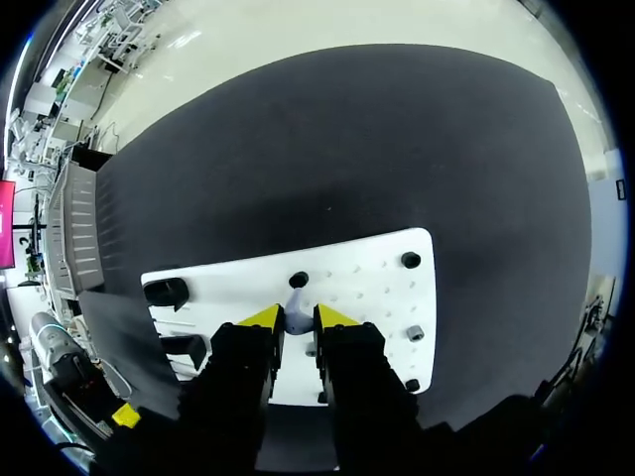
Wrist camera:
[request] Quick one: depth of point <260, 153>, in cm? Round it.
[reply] About 16 cm.
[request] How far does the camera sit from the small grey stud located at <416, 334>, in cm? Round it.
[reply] About 12 cm.
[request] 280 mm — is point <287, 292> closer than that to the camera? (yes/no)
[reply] Yes.
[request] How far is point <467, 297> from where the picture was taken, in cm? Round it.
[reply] About 13 cm.
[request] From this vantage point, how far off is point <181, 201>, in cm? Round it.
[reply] About 18 cm.
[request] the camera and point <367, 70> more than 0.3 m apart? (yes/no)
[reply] No.
